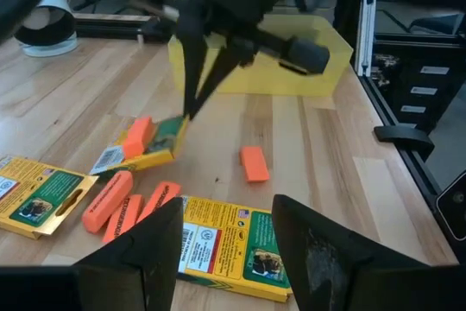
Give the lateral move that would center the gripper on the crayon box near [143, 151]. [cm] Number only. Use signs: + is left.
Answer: 7.1
